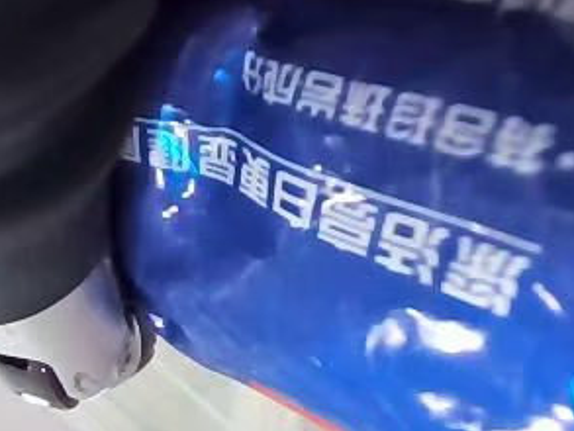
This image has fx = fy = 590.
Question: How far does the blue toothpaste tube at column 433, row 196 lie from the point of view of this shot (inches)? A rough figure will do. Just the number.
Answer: 3

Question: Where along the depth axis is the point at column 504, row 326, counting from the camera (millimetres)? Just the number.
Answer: 68

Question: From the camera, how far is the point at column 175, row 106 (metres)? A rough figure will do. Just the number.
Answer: 0.08

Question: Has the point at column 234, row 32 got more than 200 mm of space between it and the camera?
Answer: nope

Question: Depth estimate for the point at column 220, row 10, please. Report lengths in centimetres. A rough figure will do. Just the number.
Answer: 8

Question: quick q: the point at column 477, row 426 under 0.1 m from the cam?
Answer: yep

